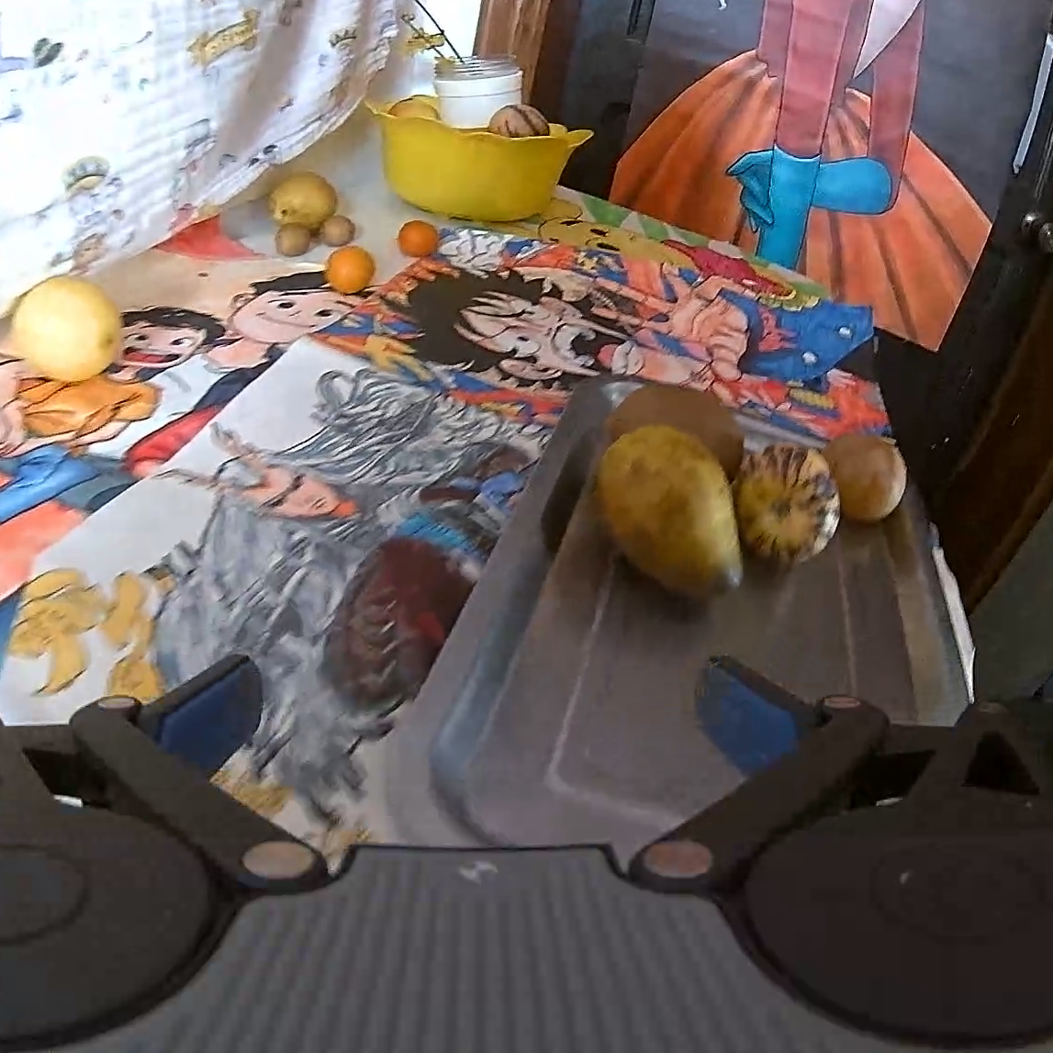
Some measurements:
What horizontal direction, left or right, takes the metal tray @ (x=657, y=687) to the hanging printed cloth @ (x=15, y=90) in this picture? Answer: left
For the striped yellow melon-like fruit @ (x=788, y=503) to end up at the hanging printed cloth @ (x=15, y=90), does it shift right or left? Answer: left
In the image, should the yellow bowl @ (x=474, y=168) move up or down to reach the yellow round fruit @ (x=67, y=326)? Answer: down
